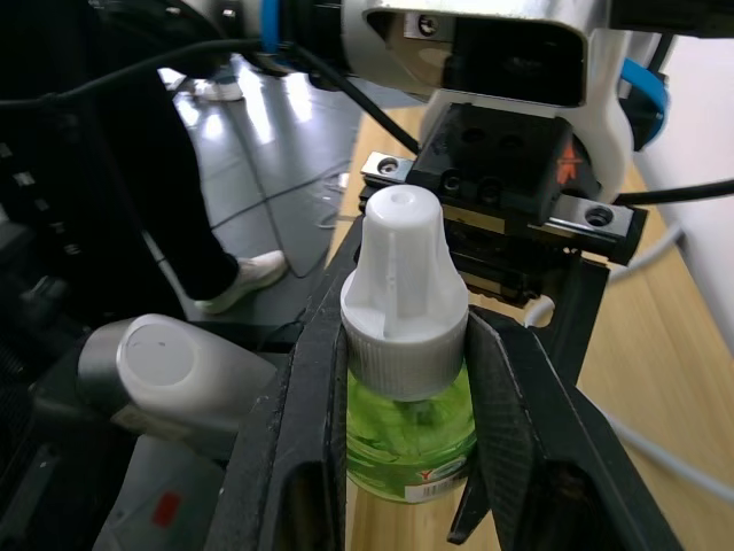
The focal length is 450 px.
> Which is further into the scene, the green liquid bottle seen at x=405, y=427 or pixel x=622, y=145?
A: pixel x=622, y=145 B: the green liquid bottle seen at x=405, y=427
A
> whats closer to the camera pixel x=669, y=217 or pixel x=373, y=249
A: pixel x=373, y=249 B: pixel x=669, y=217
A
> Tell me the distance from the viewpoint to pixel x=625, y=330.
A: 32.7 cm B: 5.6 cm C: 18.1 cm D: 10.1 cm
A
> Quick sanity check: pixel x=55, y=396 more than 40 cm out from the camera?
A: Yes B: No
B
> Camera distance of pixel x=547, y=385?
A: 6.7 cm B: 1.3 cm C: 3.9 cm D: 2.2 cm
A
